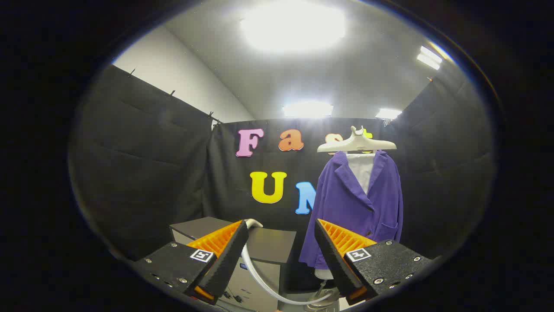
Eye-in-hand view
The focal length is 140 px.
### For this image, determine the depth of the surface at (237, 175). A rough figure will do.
1.2 meters

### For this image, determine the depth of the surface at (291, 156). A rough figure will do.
1.2 meters

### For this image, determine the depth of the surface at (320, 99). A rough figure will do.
2.8 meters

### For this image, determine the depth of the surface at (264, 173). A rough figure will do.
1.2 meters

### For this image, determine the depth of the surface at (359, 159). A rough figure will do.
0.5 meters

